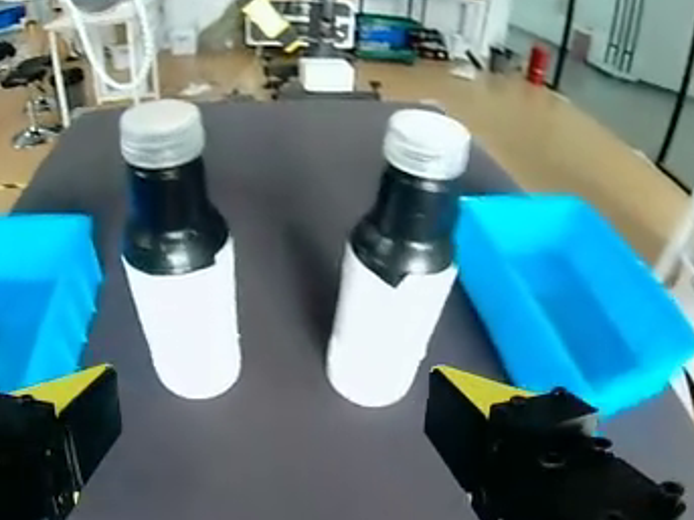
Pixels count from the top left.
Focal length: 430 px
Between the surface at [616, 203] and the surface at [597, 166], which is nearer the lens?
surface at [616, 203]
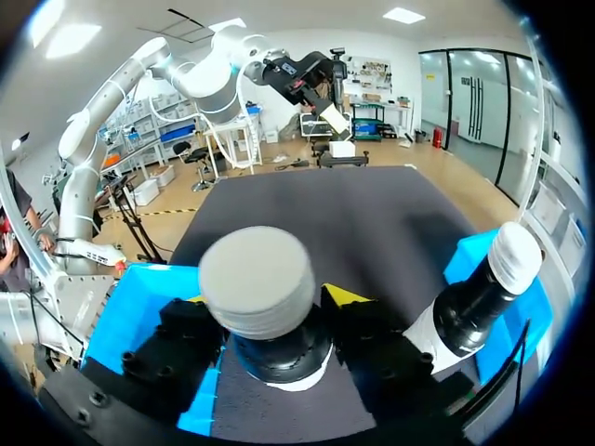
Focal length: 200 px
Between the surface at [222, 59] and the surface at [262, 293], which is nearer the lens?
surface at [262, 293]
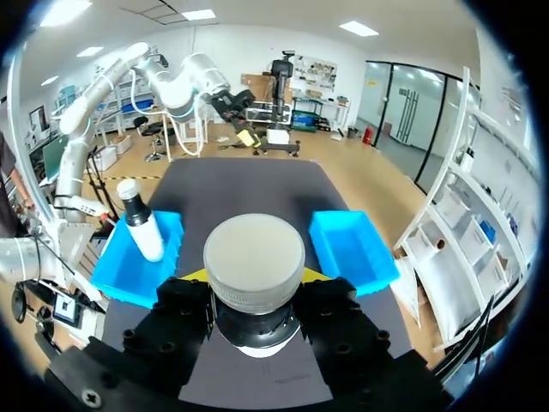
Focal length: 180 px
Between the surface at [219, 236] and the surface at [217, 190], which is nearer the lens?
surface at [219, 236]
